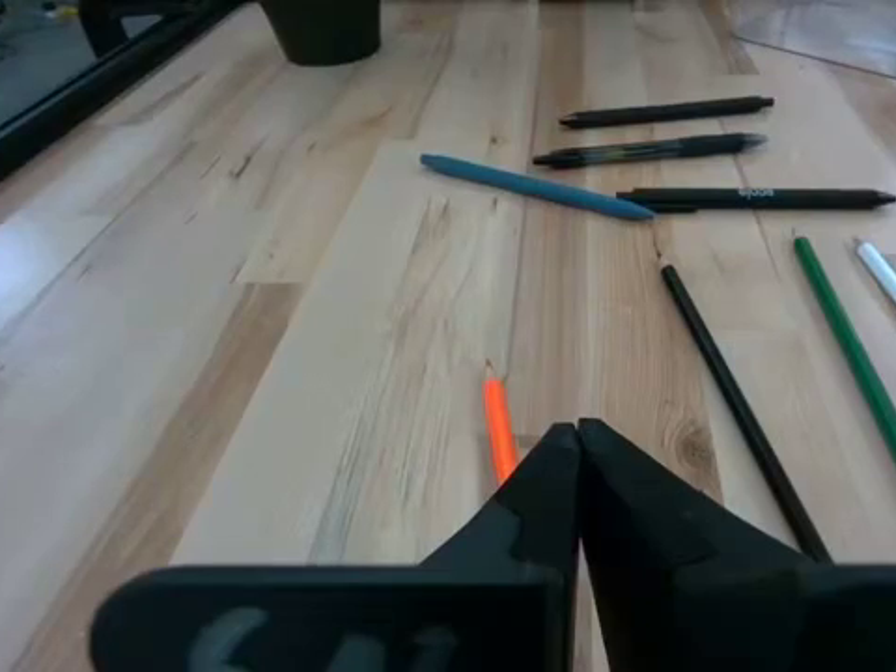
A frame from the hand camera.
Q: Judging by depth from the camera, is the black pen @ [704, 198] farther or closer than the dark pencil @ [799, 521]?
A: farther
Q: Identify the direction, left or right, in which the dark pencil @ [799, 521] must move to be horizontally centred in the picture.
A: left
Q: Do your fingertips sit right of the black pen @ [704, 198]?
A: no
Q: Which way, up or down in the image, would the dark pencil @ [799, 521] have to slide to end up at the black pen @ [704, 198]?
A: up
